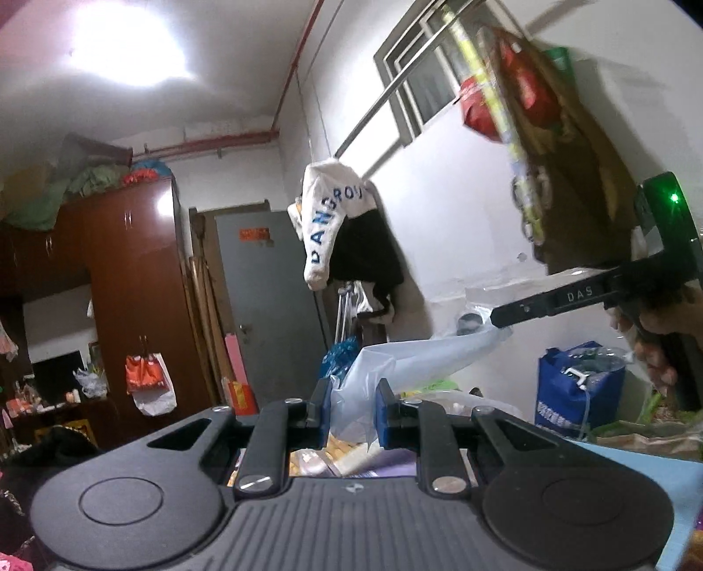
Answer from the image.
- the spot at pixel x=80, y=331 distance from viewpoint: 2.2 m
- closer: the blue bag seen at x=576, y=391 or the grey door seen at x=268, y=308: the blue bag
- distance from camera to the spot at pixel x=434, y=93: 1.1 m
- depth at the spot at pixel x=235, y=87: 2.2 m
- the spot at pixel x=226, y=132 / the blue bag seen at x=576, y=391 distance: 3.4 m
